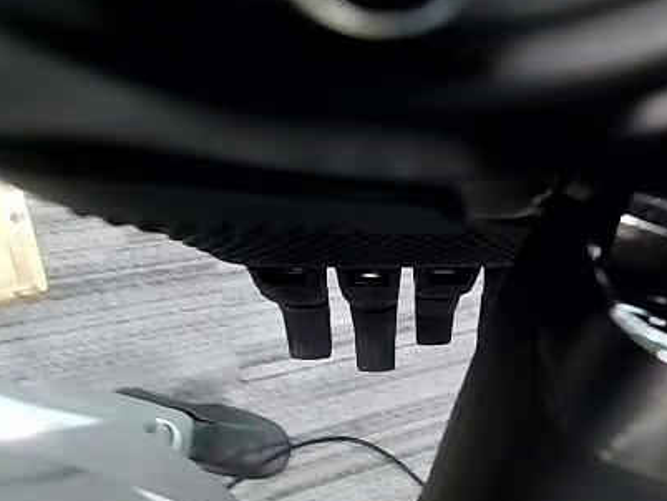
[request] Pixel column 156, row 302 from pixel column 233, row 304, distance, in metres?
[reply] About 0.079 m.
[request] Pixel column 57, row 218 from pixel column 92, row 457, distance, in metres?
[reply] About 0.479 m.
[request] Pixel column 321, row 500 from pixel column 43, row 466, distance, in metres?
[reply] About 0.499 m.
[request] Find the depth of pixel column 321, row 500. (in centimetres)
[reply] About 58.6 cm.
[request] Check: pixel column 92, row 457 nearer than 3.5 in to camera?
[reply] No.
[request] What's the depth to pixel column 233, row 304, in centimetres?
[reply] About 60.7 cm.
